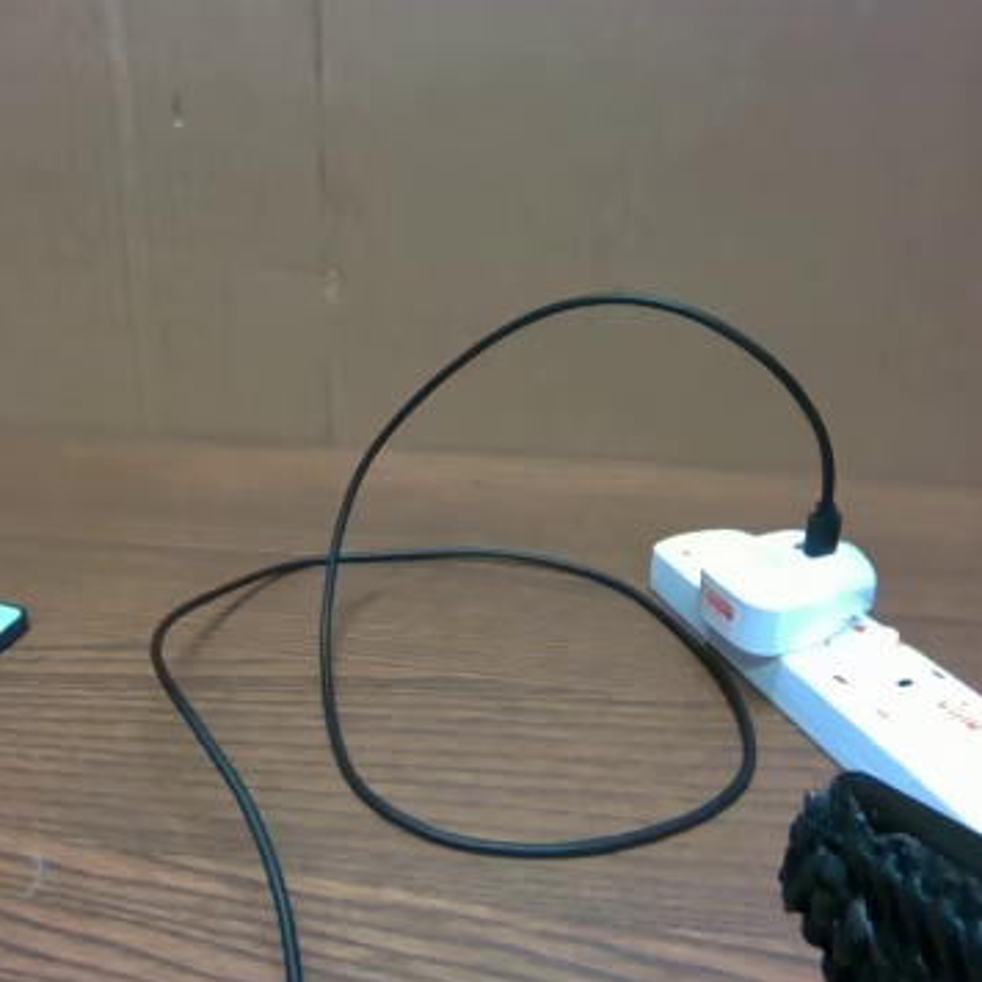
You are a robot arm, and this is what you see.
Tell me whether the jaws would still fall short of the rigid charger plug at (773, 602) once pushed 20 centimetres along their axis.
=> yes
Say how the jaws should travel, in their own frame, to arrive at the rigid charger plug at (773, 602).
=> right by 15.8 centimetres, then down by 12.3 centimetres, then forward by 24.2 centimetres
